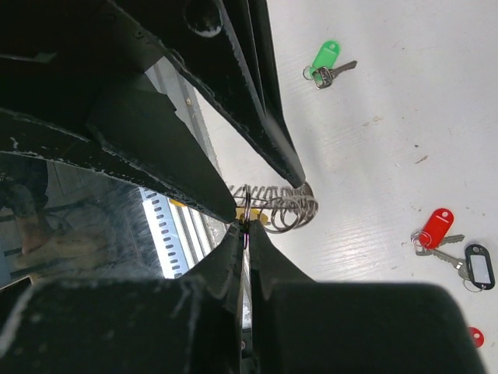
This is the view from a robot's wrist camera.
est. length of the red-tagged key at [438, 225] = 4.9 cm.
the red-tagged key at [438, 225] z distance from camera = 33.5 cm.
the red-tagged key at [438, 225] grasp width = 2.2 cm.
